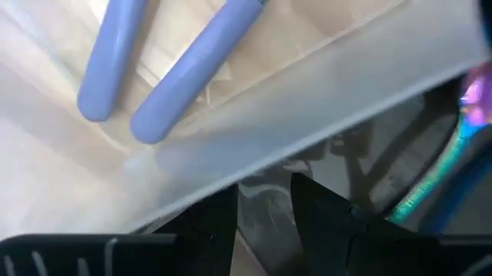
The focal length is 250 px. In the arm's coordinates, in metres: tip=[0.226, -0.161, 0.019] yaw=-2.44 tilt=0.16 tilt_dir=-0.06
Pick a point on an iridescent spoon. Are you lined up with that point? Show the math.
Iridescent spoon: pixel (475, 100)
Spot straight below the gripper: (269, 160)
Offset right in the image ≈ 0.097 m
Offset up in the image ≈ 0.034 m
Image right, in the arm's axes = (cos(yaw), sin(yaw)) = (cos(-2.44), sin(-2.44)) = (-0.764, -0.645)
Image up, in the arm's axes = (-sin(yaw), cos(yaw)) = (0.645, -0.764)
Move = offset right * image right + offset up * image up = 0.097 * (-0.764, -0.645) + 0.034 * (0.645, -0.764) = (-0.052, -0.089) m
New position = tip + move = (0.226, -0.161) + (-0.052, -0.089) = (0.174, -0.250) m
Length of the move = sqrt((-0.052)^2 + (-0.089)^2) = 0.103 m
Lined up (within 0.02 m)? 0.103 >= 0.02, so no
